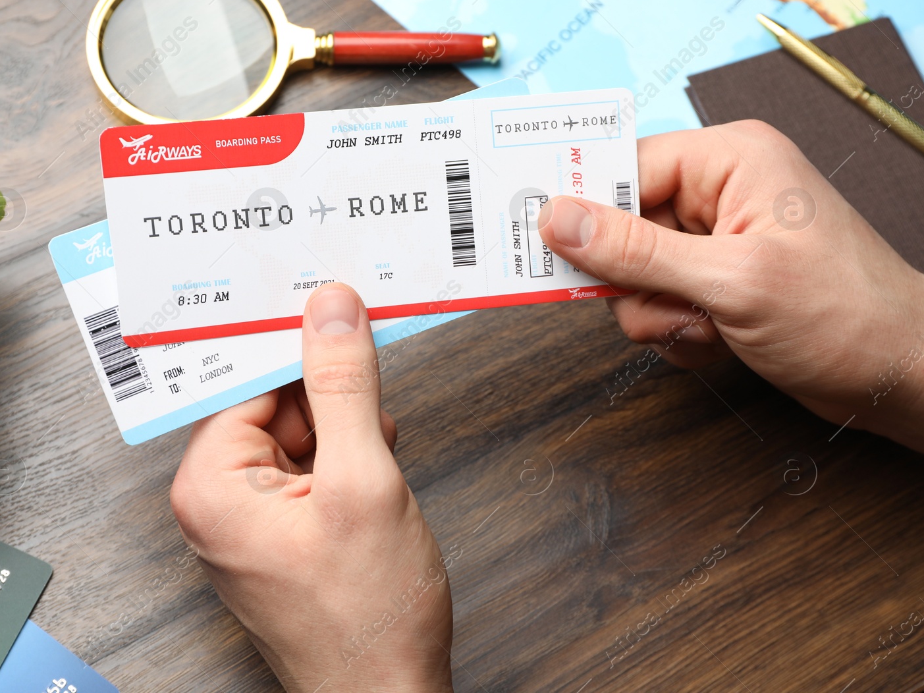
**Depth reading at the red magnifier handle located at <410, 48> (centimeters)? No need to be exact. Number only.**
36

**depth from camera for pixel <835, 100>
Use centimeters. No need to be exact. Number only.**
38

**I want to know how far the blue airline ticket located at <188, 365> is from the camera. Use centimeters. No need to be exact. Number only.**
30

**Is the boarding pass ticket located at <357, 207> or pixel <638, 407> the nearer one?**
boarding pass ticket located at <357, 207>

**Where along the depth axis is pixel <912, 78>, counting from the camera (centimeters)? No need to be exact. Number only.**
39

